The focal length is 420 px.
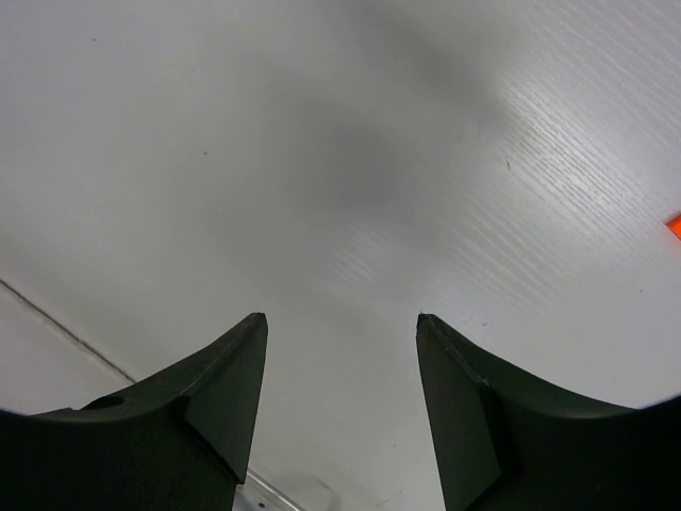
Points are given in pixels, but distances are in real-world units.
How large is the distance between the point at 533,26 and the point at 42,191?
355 millimetres

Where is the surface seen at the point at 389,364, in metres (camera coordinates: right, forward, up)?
(0.030, 0.302, -0.075)

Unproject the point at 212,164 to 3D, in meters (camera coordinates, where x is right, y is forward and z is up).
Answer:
(-0.090, 0.277, 0.064)

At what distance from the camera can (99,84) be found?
0.902ft

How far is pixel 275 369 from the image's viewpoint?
0.331 m

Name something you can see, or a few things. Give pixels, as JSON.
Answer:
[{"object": "orange lego", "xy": [674, 224]}]

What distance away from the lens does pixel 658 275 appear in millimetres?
235

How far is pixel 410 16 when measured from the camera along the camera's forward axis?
0.216 meters

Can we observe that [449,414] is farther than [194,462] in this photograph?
Yes

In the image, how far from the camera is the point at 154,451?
0.203 ft

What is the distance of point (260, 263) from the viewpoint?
29.7cm

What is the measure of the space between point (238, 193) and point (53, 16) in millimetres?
160

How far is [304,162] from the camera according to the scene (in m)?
0.261

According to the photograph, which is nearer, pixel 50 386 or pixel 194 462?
pixel 194 462

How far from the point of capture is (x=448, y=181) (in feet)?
0.799

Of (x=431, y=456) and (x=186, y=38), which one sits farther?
(x=431, y=456)

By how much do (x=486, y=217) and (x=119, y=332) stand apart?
0.314m

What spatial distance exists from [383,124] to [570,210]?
11.6cm
